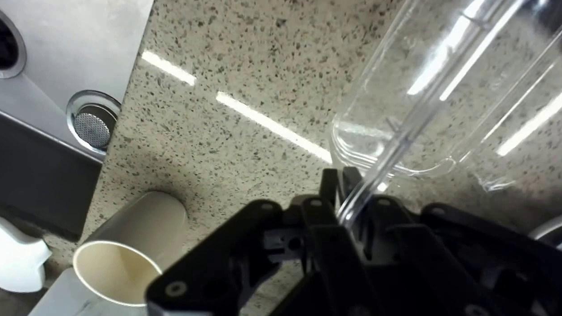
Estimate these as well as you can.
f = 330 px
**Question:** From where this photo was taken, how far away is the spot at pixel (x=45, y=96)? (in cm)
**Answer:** ~50.5 centimeters

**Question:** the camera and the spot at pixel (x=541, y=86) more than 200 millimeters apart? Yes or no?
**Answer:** yes

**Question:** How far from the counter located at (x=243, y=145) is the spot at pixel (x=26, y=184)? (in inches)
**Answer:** ~13.9 inches

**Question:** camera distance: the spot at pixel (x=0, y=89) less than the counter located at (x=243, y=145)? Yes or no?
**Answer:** no

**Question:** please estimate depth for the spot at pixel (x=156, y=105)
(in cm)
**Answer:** ~32.0 centimeters

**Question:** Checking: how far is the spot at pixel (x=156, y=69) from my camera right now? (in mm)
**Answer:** ~301 millimeters

